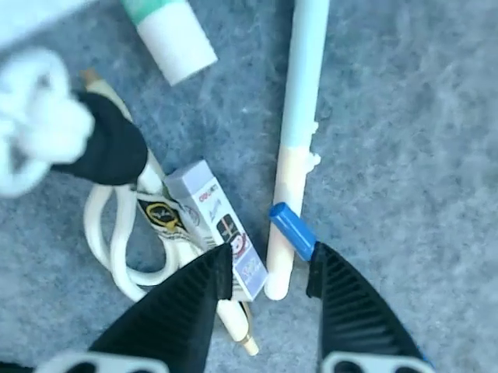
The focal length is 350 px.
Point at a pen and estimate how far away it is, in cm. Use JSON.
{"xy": [300, 94], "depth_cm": 13.0}
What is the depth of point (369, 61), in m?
0.14
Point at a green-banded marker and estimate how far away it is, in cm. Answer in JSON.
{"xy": [167, 35], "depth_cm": 11.4}
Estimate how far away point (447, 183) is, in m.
0.15
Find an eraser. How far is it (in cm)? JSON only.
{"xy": [213, 224], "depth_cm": 13.3}
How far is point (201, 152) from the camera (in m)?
0.14
